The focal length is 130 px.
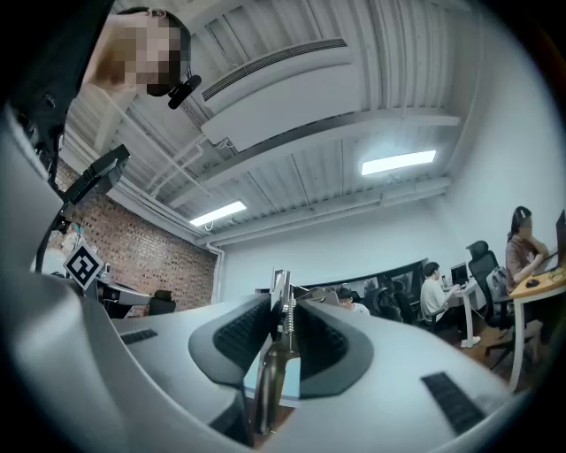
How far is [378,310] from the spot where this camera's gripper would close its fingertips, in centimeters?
81.5

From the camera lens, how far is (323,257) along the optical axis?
2.35 metres

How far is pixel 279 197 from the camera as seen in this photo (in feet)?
7.82

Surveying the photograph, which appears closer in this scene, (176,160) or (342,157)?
(176,160)

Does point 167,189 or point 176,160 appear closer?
point 176,160

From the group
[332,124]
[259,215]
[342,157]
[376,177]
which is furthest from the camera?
[259,215]

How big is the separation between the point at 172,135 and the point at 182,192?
2.830 feet

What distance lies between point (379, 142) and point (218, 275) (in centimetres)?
380.3

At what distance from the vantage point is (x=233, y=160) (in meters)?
1.51

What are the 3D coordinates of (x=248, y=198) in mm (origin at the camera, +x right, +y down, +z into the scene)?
(-631, -480, 2326)

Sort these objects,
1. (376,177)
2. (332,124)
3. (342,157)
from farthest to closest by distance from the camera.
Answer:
1. (376,177)
2. (342,157)
3. (332,124)

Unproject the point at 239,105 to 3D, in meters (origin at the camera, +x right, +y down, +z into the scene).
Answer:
(-0.378, -1.029, 0.887)

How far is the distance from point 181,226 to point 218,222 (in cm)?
79.3

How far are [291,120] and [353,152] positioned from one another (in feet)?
3.57

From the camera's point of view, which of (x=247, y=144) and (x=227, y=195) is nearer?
(x=247, y=144)

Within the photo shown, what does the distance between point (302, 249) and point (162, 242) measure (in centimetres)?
267.8

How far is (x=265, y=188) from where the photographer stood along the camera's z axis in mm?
2177

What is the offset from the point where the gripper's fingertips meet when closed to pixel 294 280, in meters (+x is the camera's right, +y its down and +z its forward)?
(0.223, 0.971, 2.234)

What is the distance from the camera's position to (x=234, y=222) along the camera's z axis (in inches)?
115.18

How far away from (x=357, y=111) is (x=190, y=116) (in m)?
1.90

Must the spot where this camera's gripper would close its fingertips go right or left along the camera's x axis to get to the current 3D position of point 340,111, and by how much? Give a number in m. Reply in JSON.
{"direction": "right", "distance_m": 0.539}

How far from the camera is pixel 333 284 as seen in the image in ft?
7.00

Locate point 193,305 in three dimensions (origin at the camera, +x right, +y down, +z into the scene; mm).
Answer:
(-1818, 1627, 2153)

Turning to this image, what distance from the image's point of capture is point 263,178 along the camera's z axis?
1977 mm

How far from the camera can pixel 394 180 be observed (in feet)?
6.78

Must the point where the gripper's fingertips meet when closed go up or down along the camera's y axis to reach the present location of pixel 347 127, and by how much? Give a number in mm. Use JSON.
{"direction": "up", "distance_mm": 1053}

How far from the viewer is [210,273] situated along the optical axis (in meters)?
2.84
